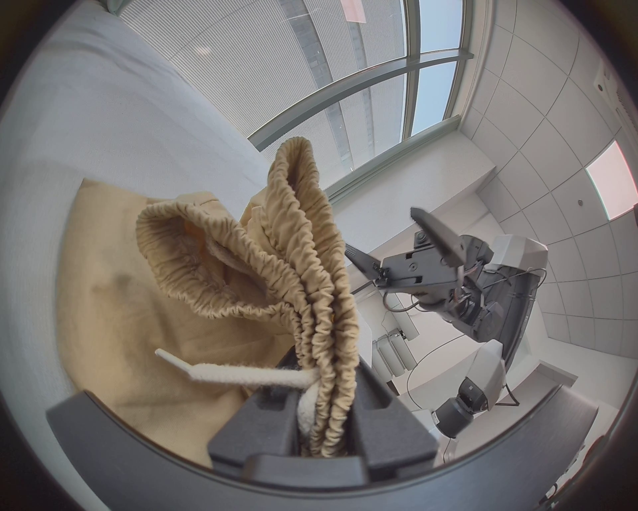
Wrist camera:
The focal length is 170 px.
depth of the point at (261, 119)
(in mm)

~1031 mm

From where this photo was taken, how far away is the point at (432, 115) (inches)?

~62.3 in

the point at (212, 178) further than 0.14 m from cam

Yes

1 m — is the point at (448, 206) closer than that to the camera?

No

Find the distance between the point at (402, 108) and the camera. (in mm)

~1392 mm

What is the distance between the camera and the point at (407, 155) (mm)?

~1841 mm

